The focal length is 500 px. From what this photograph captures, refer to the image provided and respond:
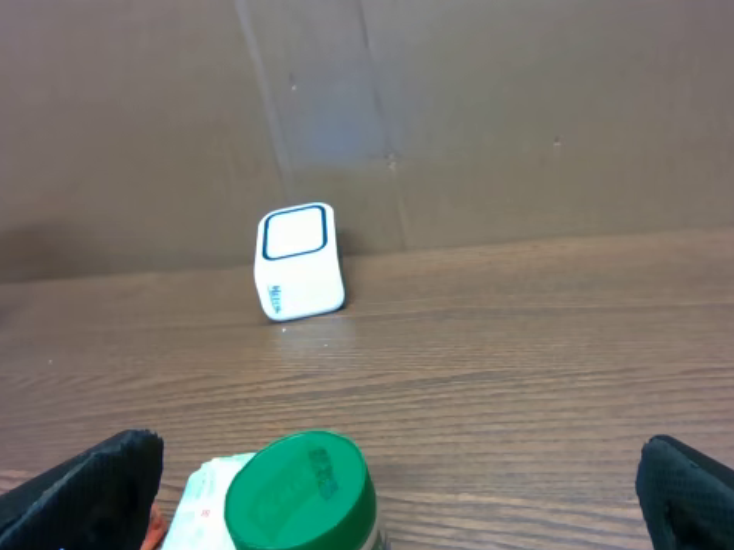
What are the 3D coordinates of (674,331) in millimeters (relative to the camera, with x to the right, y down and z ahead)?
(253, 46, 394)

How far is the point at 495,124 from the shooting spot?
1.835ft

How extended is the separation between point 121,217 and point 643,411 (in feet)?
2.40

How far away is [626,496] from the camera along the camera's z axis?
274 millimetres

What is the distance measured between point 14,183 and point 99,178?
0.16 m

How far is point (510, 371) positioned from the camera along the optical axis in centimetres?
39.4

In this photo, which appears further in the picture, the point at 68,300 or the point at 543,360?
the point at 68,300

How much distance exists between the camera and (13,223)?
0.84m

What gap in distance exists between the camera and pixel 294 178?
0.66m

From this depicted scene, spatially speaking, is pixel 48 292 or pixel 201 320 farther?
pixel 48 292

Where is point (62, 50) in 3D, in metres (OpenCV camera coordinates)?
(-0.392, -0.291, 0.669)

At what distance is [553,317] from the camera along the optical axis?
17.73 inches

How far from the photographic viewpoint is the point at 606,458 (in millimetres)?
301

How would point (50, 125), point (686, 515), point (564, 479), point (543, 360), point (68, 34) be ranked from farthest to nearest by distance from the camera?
point (50, 125) > point (68, 34) > point (543, 360) > point (564, 479) > point (686, 515)

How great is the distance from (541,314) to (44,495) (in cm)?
43.9

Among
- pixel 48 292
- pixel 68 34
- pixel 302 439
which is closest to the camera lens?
pixel 302 439

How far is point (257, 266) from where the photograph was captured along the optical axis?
21.33 inches

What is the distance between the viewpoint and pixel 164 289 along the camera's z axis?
711 millimetres

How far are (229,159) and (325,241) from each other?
0.717 ft

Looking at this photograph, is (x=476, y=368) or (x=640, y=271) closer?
(x=476, y=368)

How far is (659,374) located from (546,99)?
0.32 metres

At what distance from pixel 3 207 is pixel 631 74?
0.92 meters

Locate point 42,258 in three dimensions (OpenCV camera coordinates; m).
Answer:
(-0.534, -0.027, 0.859)
